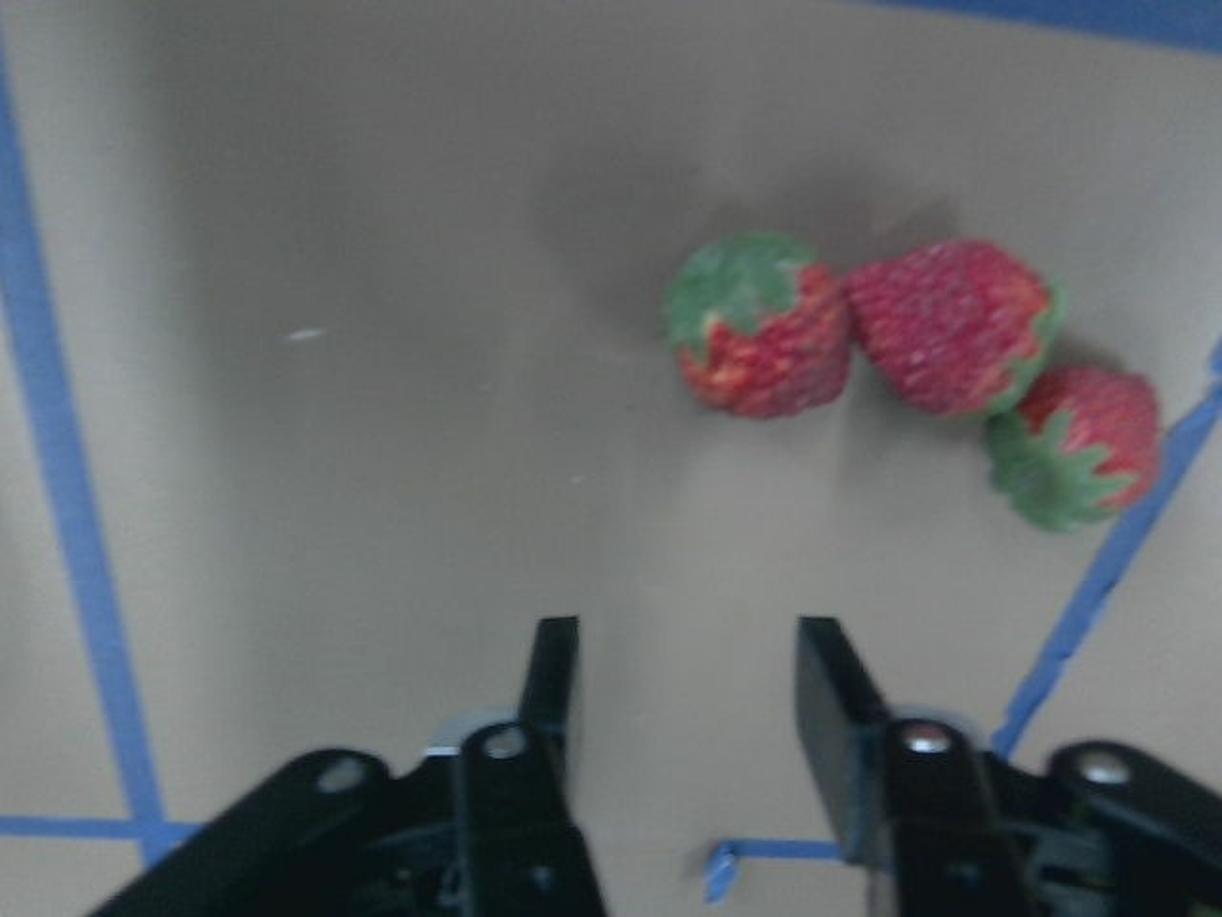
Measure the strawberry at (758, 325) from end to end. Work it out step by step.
True size ≈ 3.1 cm
Opposite edges: (744, 235), (772, 414)
Size in pixels = sqrt((772 - 744)^2 + (414 - 235)^2) = 181 px
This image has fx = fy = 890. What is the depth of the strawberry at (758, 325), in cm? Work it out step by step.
Depth = focal length * true size / size in pixels = 890 * 3.1 / 181 = 15.2 cm
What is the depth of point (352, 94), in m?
0.148
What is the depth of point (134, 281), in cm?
16.5
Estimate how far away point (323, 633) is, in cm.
21.7
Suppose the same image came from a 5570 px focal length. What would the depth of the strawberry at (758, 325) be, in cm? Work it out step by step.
Depth = focal length * true size / size in pixels = 5570 * 3.1 / 181 = 95.4 cm
